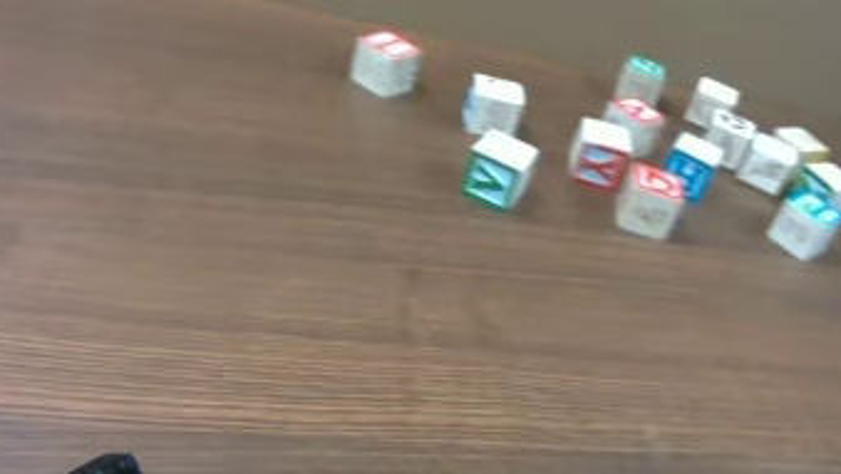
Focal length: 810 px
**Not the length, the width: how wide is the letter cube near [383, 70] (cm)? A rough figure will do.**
4 centimeters.

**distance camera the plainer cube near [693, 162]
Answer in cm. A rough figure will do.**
52 centimeters.

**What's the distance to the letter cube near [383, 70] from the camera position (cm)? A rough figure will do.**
51 centimeters.

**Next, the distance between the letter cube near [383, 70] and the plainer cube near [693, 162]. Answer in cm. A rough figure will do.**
21 centimeters.

